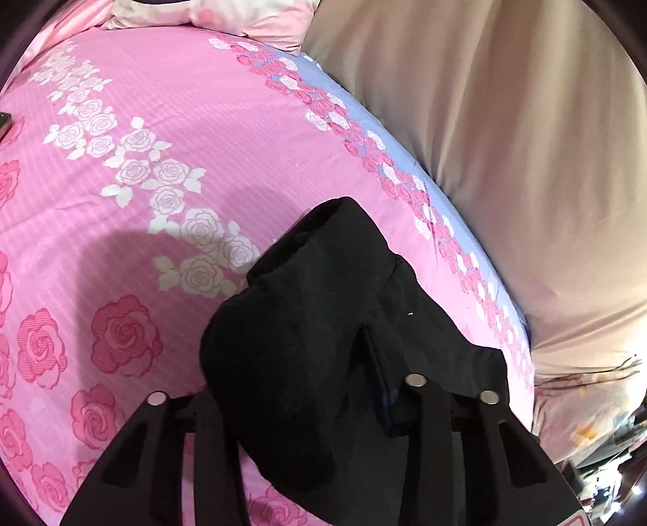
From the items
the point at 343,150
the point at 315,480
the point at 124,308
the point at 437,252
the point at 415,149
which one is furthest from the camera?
the point at 415,149

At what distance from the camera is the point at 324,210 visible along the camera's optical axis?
0.584 feet

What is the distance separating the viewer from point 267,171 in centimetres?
17.5

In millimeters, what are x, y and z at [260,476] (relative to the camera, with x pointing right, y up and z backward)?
(-32, -104, -91)

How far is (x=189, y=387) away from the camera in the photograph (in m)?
0.09

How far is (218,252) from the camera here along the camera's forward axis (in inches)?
5.08

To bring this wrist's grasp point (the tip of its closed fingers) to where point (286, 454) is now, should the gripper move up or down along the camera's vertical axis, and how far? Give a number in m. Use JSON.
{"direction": "down", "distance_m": 0.022}

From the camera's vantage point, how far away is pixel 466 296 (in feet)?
1.15

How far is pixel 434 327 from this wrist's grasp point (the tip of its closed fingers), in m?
0.15

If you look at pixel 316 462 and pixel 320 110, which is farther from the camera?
pixel 320 110

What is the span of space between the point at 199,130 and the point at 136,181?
0.225 feet

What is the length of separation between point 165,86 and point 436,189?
475 mm

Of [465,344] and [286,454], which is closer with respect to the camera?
[286,454]

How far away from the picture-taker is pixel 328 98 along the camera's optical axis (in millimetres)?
315

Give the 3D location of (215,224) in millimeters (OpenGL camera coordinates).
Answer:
(-62, 27, -133)

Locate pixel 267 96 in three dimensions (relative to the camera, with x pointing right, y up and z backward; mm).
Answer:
(-60, 191, -219)

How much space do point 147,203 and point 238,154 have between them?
8.1 cm

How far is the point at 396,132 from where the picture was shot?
419mm

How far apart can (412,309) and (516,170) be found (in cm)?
34.2

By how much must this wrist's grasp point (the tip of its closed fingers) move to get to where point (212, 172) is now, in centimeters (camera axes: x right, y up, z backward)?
(-7.2, 10.0, -1.3)

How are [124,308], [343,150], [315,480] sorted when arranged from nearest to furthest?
[315,480] → [124,308] → [343,150]

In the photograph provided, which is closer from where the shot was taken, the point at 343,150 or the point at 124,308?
the point at 124,308

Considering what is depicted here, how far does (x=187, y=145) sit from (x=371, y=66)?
392 millimetres

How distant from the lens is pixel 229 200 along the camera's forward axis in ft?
0.47

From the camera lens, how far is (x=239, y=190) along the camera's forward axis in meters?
0.15

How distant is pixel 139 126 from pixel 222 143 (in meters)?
0.07

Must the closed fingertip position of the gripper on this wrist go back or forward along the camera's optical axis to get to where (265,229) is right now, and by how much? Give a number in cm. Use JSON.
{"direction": "forward", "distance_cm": 2.4}
